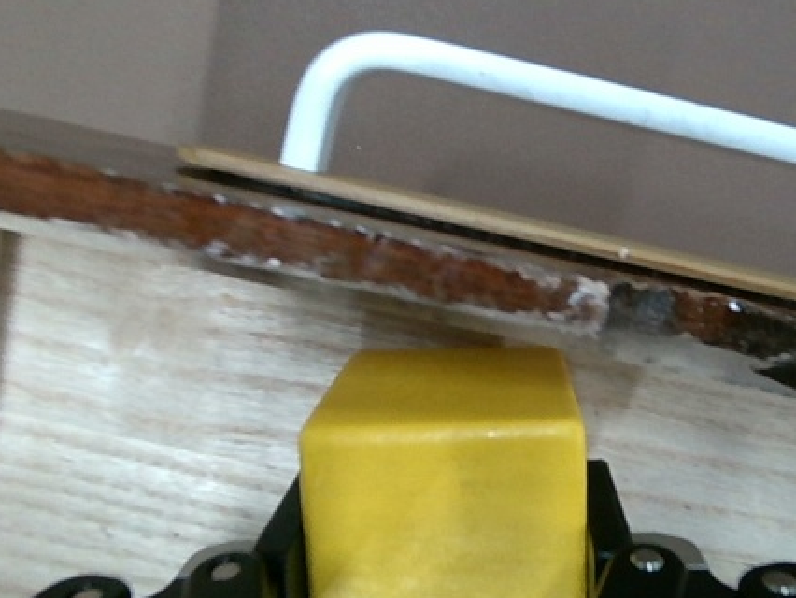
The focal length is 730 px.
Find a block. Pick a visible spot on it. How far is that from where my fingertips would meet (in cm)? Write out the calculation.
Where the fingertips would meet: at (454, 496), depth ≈ 16.4 cm
Block: at (441, 455), depth ≈ 12.5 cm
Forward = object depth - fingertip depth = 12.5 - 16.4 = -3.9 cm
Right of the fingertips ≈ 0.0 cm
Down from the fingertips ≈ -2.1 cm
Distance = √(forward² + right² + down²) = √((-3.9)² + 0.0² + (-2.1)²) = 4.4 cm
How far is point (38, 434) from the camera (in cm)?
17.3
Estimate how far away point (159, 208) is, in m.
0.104
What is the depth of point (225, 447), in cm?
17.5
